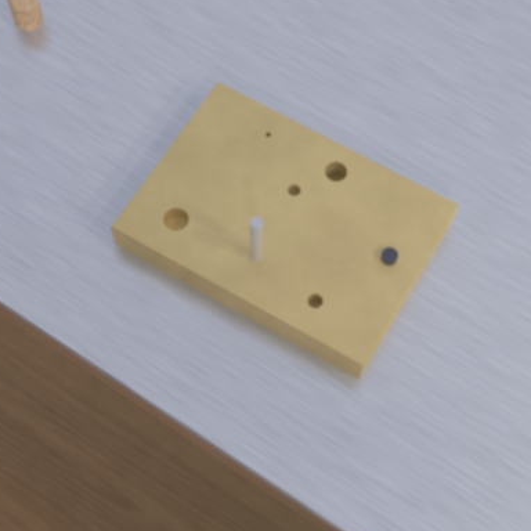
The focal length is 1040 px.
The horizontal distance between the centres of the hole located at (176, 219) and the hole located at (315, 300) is 11.8 cm.
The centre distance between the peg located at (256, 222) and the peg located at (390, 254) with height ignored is 9.5 cm.
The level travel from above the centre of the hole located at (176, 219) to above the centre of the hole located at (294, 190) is 8.9 cm.
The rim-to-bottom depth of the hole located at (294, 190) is 1.0 cm.
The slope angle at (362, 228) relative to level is 0°.
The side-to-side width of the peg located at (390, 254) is 1.2 cm.
